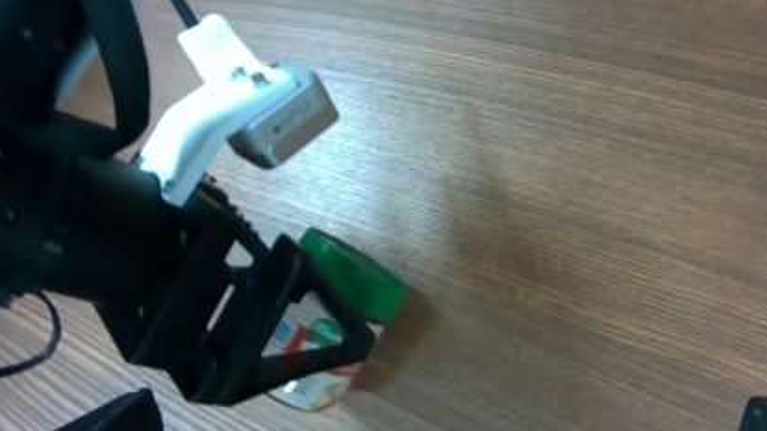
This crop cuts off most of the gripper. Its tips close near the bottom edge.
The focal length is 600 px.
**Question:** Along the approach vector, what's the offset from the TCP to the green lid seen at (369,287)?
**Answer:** Along where the gripper points, the separation between its tips and the green lid seen at (369,287) is 19.8 cm.

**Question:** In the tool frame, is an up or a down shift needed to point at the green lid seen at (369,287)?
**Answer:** In gripper coordinates, pointing straight at the green lid seen at (369,287) requires the gripper to move down.

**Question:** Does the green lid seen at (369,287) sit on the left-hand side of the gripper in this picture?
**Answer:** Yes.

